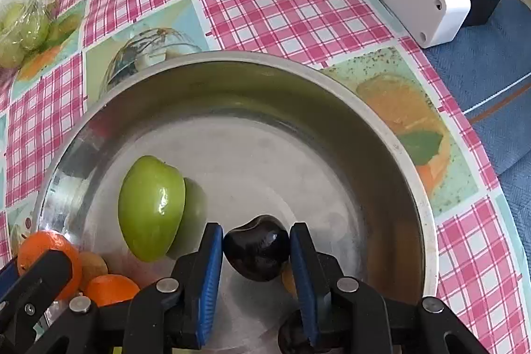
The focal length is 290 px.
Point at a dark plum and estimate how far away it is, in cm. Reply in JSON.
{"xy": [256, 248], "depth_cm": 11.2}
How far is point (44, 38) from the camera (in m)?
0.26
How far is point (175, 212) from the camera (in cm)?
14.5
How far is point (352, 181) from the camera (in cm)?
14.7
